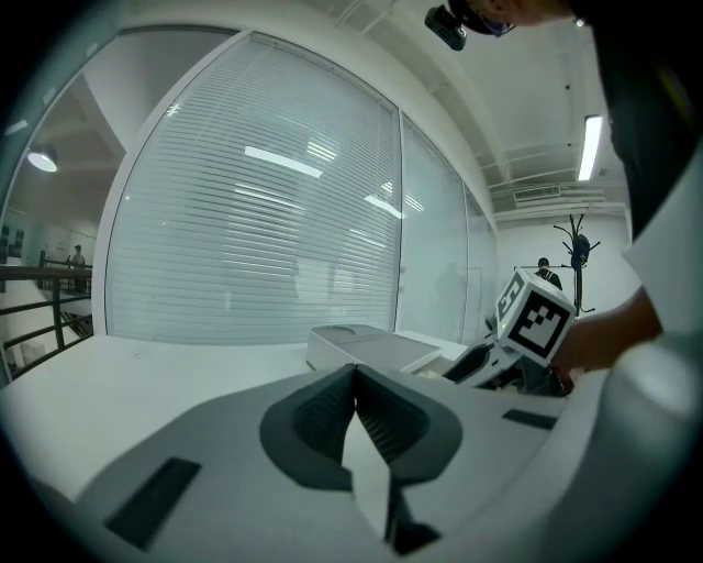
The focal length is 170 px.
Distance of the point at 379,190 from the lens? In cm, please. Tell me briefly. In camera coordinates, the point at 379,190 has a depth of 71.6 cm.
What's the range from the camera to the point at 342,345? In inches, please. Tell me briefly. The point at 342,345 appears at a camera distance of 11.8 in.
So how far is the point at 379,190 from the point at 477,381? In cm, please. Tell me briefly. From the point at 379,190 to the point at 477,381 it is 78.5 cm.
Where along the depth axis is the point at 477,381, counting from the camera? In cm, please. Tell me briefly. The depth of the point at 477,381 is 14.7 cm.
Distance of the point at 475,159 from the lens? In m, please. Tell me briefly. The point at 475,159 sits 2.014 m from the camera.
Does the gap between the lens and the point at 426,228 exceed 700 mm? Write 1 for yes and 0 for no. 1
